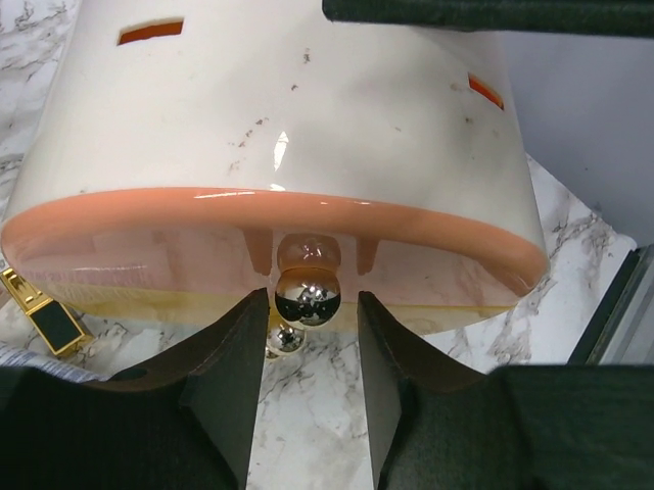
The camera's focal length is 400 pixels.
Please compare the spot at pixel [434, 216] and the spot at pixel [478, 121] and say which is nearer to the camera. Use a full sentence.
The nearer to the camera, of the spot at pixel [434, 216] and the spot at pixel [478, 121], is the spot at pixel [434, 216].
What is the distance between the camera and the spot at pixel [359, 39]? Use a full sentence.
By my estimate, the spot at pixel [359, 39] is 12.4 centimetres from the camera.
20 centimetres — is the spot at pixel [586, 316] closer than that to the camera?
no
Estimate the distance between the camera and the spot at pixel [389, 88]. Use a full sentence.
The distance from the camera to the spot at pixel [389, 88] is 12.0 centimetres.
